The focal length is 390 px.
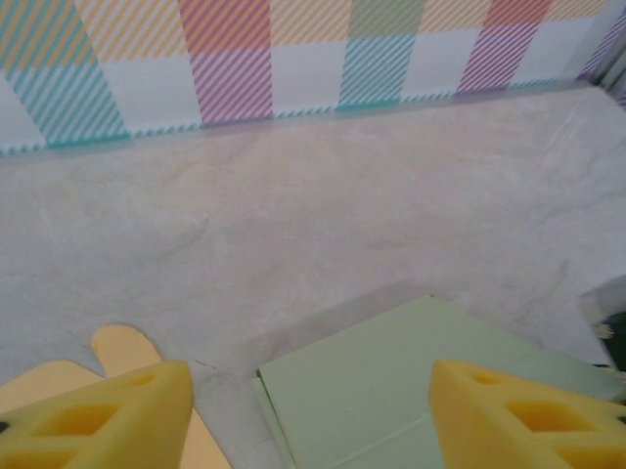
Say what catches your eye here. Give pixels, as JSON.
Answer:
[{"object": "green box", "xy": [391, 386]}]

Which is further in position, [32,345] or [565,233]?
[565,233]

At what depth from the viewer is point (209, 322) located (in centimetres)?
31.6

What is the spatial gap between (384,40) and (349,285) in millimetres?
294

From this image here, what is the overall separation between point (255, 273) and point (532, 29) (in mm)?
471

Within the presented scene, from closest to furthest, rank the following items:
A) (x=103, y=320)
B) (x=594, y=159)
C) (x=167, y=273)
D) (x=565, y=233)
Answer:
(x=103, y=320) → (x=167, y=273) → (x=565, y=233) → (x=594, y=159)

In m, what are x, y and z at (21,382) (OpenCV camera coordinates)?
(-0.211, 0.108, 0.280)

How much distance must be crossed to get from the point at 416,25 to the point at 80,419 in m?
0.49

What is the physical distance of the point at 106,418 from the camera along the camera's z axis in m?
0.07

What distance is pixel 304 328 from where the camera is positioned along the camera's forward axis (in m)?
0.32

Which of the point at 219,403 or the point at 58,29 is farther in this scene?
the point at 58,29

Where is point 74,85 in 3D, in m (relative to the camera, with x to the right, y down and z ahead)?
(-0.238, -0.154, 0.389)

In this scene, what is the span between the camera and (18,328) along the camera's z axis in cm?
30.3

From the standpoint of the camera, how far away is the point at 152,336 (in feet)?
1.00

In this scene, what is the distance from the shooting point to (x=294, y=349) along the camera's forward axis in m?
0.31

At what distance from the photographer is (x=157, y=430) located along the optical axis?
2.74 inches

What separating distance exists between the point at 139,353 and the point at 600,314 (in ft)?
0.96

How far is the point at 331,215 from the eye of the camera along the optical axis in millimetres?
386
